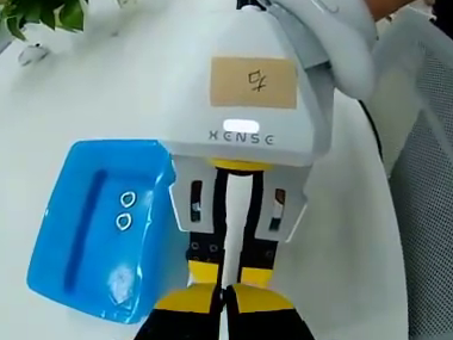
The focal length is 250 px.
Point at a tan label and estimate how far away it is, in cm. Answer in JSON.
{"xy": [260, 82], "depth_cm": 7.1}
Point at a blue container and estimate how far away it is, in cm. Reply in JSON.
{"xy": [106, 271], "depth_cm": 21.8}
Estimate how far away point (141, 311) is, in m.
0.16
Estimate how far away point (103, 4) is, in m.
0.70
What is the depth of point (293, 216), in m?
0.15
